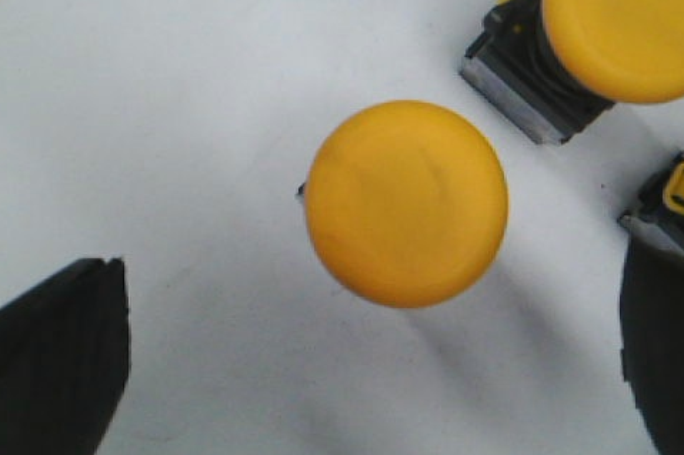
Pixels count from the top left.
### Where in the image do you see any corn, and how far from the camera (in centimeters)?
I can't find the corn in this picture.

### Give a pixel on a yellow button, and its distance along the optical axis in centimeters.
<409, 203>, 12.8 centimeters

